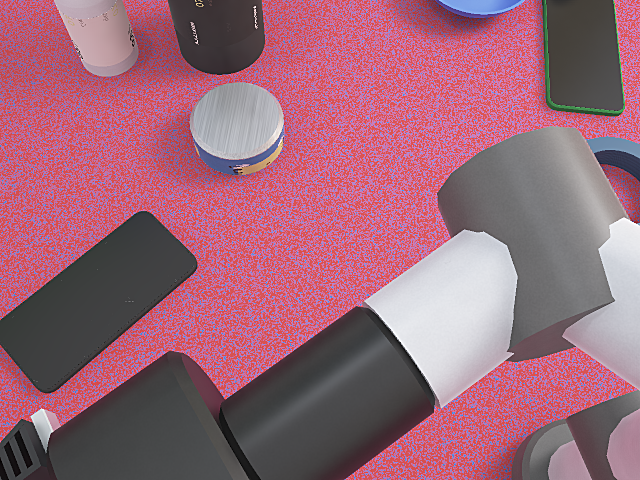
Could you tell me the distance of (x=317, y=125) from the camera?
63.8 centimetres

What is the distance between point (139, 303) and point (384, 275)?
0.207 m

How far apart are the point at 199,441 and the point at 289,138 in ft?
1.446

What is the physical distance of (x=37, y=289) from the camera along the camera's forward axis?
561 millimetres

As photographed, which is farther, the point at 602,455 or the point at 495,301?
the point at 602,455

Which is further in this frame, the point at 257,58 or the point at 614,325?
the point at 257,58

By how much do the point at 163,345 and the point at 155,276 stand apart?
0.193 feet

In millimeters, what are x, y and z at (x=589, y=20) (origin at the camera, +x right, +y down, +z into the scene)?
(280, -228, 690)

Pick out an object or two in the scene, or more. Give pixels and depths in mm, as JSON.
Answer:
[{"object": "can", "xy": [237, 128], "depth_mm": 592}]

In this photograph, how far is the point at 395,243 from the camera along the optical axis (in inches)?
23.01

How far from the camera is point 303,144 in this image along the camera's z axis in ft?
2.060

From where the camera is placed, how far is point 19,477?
9.59 inches

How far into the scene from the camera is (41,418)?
0.850 ft

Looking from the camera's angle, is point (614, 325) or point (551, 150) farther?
point (551, 150)

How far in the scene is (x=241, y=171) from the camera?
602 mm

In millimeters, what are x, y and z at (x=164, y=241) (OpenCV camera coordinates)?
(-134, 1, 573)

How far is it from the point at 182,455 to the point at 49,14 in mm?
612

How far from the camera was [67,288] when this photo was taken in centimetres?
55.3
